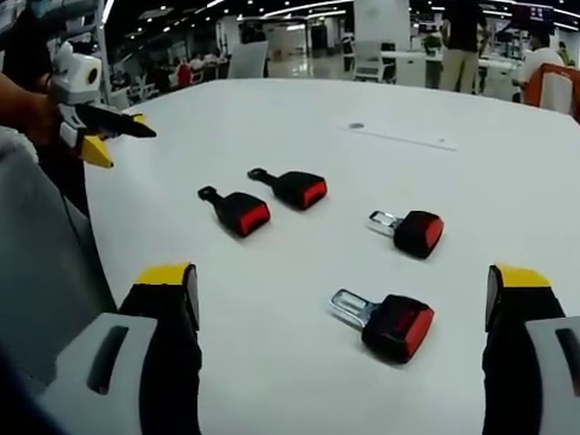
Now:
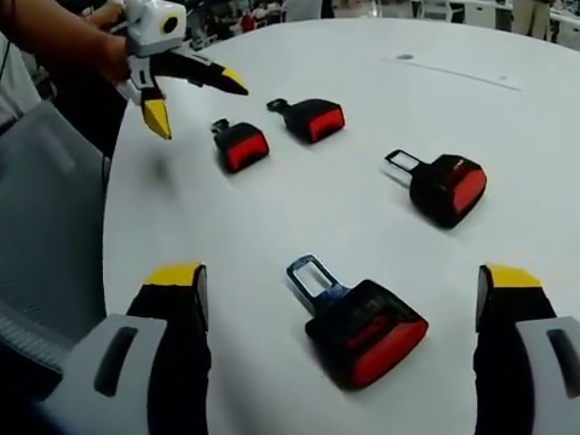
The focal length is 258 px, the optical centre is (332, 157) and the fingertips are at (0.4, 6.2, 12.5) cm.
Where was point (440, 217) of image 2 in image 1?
[418, 252]
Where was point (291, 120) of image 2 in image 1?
[278, 189]
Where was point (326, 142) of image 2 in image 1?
[315, 207]
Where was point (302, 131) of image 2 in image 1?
[292, 199]
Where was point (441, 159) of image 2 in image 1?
[410, 214]
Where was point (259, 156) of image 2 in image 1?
[262, 222]
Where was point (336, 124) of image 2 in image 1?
[321, 193]
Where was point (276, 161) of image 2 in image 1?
[277, 225]
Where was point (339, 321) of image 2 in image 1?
[384, 321]
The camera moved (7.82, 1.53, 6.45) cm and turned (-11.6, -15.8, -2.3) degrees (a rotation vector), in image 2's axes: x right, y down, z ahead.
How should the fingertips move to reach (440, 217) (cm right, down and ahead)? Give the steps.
Match in image 1: (418, 252)
Lens distortion: large, but it has little effect on this depth
With the camera's turn undone = (418, 252) rotated by (11.6, 15.8, 2.3) degrees = (496, 210)
Parallax in x = 496 − 440 = 56 px
Pixels from centre = 496 − 332 = 164 px
Depth = (focal length × move right − pixels from centre × move ahead) / parallax = (258 × 7.82 − 164 × 6.45) / 56 = (2017.56 − 1057.8) / 56 = 959.76 / 56 = 17.1 cm
Right of the camera ≈ 7.8 cm
Down from the camera ≈ 4.3 cm
Offset = (right, down, depth) − fingertips = (7.8, 4.3, 17.1) − (0.4, 6.2, 12.5) = (7.4, -1.9, 4.6) cm
Would the fingertips close on that exact spot? no
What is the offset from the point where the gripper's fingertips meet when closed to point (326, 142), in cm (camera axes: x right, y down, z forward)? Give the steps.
Match in image 1: (315, 207)
Lens distortion: small
With the camera's turn undone = (315, 207) rotated by (11.6, 15.8, 2.3) degrees = (386, 155)
Parallax in x = 386 − 326 = 60 px
Pixels from centre = 386 − 332 = 54 px
Depth = (focal length × move right − pixels from centre × move ahead) / parallax = (258 × 7.82 − 54 × 6.45) / 60 = (2017.56 − 348.3) / 60 = 1669.26 / 60 = 27.8 cm
Right of the camera = (x − centre x) × depth / focal length = (326 − 332) × 27.8 / 258 = -0.6 cm
Down from the camera = (y − centre y) × depth / focal length = (142 − 157) × 27.8 / 258 = -1.6 cm
Offset = (right, down, depth) − fingertips = (-0.6, -1.6, 27.8) − (0.4, 6.2, 12.5) = (-1.0, -7.8, 15.3) cm
Would the fingertips close on that exact spot? no
